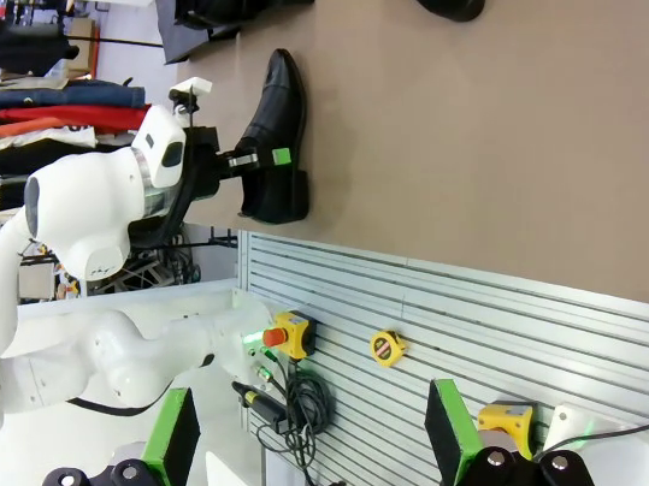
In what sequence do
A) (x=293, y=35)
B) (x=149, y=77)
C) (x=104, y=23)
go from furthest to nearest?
(x=104, y=23) → (x=149, y=77) → (x=293, y=35)

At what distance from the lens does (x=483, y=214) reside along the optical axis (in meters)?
0.458

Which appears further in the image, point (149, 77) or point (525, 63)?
point (149, 77)

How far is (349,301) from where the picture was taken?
2.686 feet

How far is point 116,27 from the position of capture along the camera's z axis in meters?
4.775

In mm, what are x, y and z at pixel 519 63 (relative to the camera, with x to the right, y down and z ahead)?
(206, -191, 406)

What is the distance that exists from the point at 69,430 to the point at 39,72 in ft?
4.934

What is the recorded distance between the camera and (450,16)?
429 mm

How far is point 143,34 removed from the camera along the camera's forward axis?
12.982ft

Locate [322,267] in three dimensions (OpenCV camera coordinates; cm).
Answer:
(-0.5, 4.9, 87.2)

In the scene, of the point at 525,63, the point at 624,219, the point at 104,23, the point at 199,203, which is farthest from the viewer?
the point at 104,23

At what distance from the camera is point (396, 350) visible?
0.711m

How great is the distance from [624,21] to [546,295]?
361mm

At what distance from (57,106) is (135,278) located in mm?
2095

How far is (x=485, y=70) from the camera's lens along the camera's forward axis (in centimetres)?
43.7

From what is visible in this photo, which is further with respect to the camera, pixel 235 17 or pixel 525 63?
pixel 235 17

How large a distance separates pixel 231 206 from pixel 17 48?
1.521 meters

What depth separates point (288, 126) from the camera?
62.8cm

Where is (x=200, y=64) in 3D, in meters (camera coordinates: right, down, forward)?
(-0.276, -0.410, 0.915)

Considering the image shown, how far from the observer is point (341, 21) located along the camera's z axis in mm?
588

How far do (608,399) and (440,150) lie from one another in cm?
38.8

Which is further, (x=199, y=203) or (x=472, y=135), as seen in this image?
(x=199, y=203)

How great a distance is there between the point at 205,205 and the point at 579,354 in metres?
0.767
